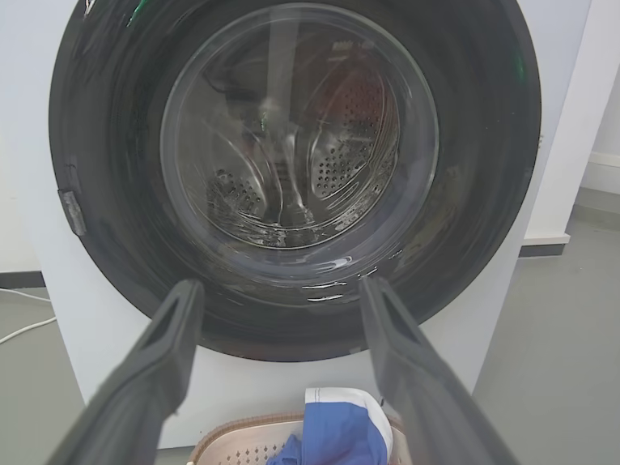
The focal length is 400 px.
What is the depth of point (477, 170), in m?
0.429
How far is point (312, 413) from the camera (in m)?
0.531
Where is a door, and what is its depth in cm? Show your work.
Position in the image: (108, 185)
Edge pixels: (54, 171), (531, 171)
Apparent size = 531 - 54 = 477 px
True size ~ 48.6 cm
Distance = focal length * true size / apparent size = 400 * 48.6 / 477 = 40.8 cm
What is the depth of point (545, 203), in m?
1.182
